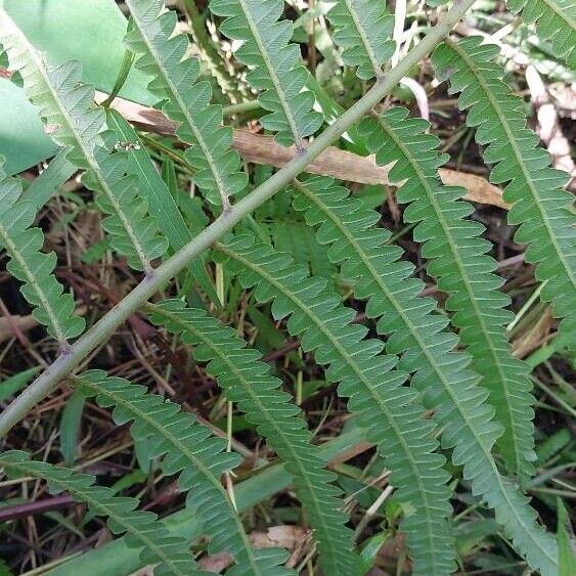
**Question:** Actual length of the green fern leaf seen at (461, 274), please. Use centimetres.
**Answer:** 12.5 centimeters.

**Question:** How long is the fern pinna seen at (424, 352), as best you can tell (centimetres)?
**Answer:** 14.9 centimeters.

**Question:** What's the minimum gripper opening that fits around the curved leaflet seen at (188, 464) (centimetres)?
**Answer:** 2.0 centimeters.

**Question:** At what distance from the camera does the dry brown leaf seen at (317, 166) appear (centimetres)?
**Answer:** 44.1 centimeters.

**Question:** Set the gripper width for the dry brown leaf seen at (317, 166): how wide is it (centimetres)?
**Answer:** 1.2 centimeters.

**Question:** In the actual world, the dry brown leaf seen at (317, 166) is how far from the curved leaflet seen at (188, 464) (centimetres)?
**Answer:** 13.4 centimeters.

**Question:** how far the green fern leaf seen at (461, 274) from the fern pinna seen at (424, 352)
Use centimetres.
**Answer:** 2.8 centimeters.

